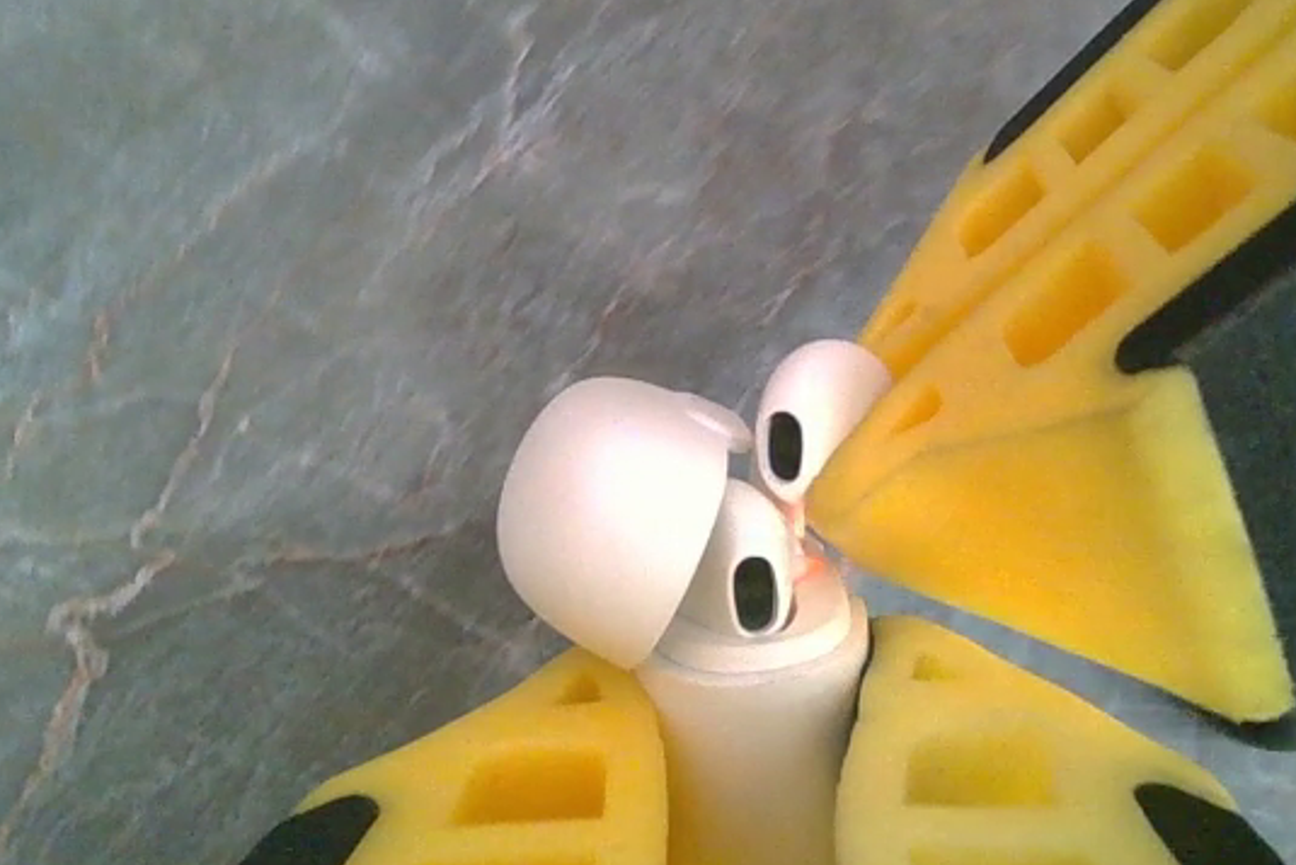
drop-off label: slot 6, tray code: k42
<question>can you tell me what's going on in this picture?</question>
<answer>a gripper is reaching around a small open case with a pair of earbuds, over a veined stone-look surface.</answer>
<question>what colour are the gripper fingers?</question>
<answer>they're yellow with some black parts.</answer>
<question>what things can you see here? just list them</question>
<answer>earbuds, open case, gripper fingers, stone-look surface</answer>
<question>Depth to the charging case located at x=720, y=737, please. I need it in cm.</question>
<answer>~7.6 cm</answer>
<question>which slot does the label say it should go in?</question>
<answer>it should go in slot 6.</answer>
